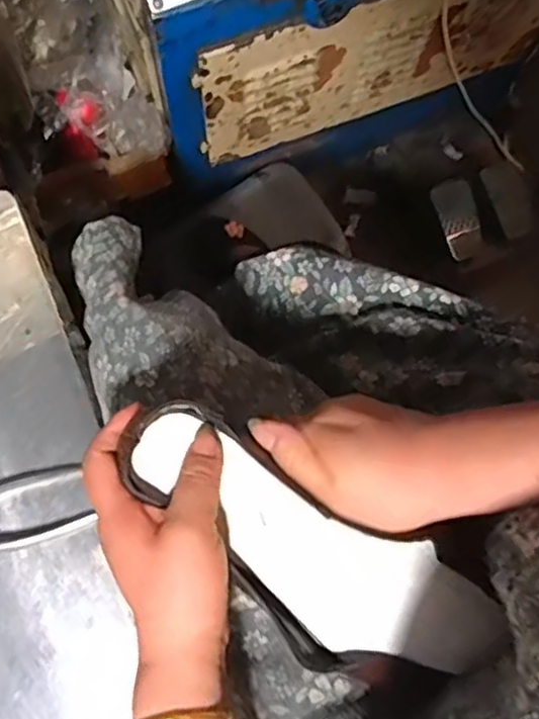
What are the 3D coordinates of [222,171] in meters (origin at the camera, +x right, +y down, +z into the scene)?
(-0.076, -0.310, 1.126)

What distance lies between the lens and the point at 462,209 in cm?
127.3

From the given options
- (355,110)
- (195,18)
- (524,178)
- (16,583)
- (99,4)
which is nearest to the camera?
(16,583)

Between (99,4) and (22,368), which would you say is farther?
(99,4)

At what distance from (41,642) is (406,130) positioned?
1.10 m

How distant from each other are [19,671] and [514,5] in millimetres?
1011

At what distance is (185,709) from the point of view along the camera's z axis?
1.133 feet

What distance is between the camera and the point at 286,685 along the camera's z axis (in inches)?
16.96

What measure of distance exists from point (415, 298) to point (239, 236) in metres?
0.57

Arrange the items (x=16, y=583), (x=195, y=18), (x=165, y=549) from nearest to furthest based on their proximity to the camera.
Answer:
(x=165, y=549) → (x=16, y=583) → (x=195, y=18)

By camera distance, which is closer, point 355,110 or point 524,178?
point 355,110

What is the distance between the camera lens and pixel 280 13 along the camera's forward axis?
2.619 feet

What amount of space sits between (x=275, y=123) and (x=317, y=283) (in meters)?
0.53

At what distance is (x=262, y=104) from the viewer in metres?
0.96

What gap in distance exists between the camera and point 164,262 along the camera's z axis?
111.4cm

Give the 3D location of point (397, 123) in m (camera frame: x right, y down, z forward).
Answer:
(0.242, -0.445, 1.289)

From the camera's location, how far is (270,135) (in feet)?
3.51

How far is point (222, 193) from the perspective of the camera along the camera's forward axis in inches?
46.68

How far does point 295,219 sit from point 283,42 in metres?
0.38

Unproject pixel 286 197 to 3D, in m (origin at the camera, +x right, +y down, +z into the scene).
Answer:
(0.030, -0.279, 1.179)

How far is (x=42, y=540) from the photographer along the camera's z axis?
0.50 meters

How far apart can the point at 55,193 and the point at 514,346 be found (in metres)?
0.74

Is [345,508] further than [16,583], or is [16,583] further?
[16,583]
